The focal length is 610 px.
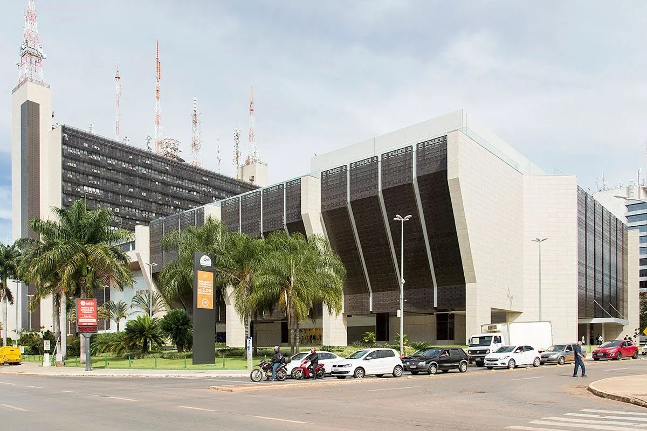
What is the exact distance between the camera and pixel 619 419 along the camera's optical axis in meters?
15.2

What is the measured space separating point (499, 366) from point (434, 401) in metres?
21.2

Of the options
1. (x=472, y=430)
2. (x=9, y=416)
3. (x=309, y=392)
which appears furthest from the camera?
(x=309, y=392)

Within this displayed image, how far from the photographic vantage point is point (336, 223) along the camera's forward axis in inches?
2709

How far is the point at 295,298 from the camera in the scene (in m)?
45.2

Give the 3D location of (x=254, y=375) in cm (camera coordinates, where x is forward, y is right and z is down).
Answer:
(3048, -342, 795)

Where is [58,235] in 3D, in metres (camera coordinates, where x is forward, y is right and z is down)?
(54.75, -23.66, 1.76)

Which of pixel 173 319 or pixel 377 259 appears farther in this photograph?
pixel 377 259

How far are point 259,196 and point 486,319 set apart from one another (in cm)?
3207

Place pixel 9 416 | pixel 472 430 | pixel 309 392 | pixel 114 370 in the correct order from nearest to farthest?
pixel 472 430 < pixel 9 416 < pixel 309 392 < pixel 114 370

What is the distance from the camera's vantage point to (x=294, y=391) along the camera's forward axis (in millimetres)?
24797

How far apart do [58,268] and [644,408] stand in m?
48.1

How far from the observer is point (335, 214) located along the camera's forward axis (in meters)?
68.2

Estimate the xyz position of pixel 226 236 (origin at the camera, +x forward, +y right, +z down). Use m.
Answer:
(54.88, -8.66, 1.91)

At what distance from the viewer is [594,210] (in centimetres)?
7912

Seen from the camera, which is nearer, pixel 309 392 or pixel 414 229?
pixel 309 392

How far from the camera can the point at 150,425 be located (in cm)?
1462

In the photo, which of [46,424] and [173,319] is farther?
[173,319]

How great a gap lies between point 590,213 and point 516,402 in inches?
2508

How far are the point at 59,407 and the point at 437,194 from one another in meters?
45.5

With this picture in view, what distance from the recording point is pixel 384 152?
64938 millimetres

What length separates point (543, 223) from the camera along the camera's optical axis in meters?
70.3

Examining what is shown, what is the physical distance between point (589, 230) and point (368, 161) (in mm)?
31524
